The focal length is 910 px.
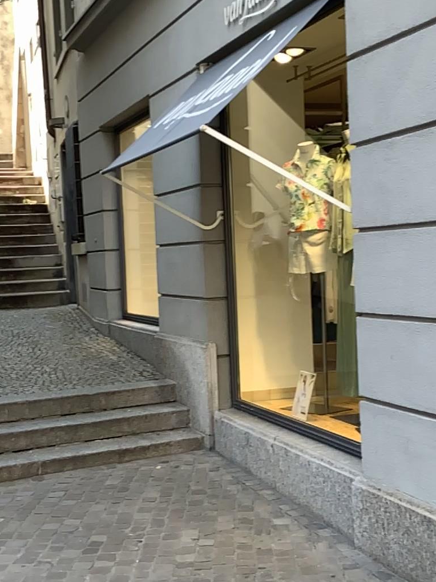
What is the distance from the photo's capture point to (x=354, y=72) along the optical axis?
4241 mm

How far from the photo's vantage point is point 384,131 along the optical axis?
405 centimetres

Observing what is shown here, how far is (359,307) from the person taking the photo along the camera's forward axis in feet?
14.2

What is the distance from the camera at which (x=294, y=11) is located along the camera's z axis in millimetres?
4919
